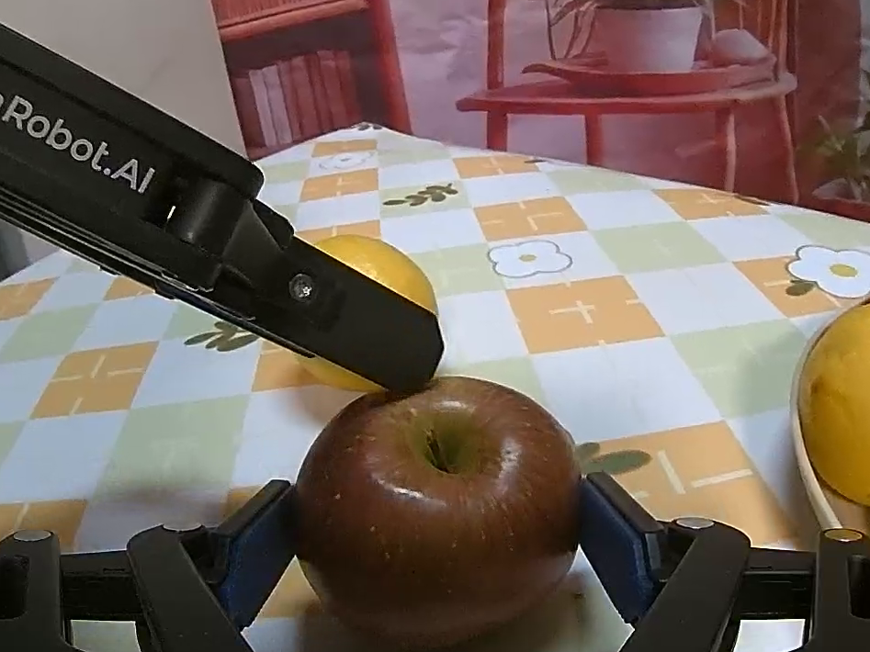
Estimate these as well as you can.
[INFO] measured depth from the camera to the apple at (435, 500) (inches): 4.6
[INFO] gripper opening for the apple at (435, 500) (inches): 2.2
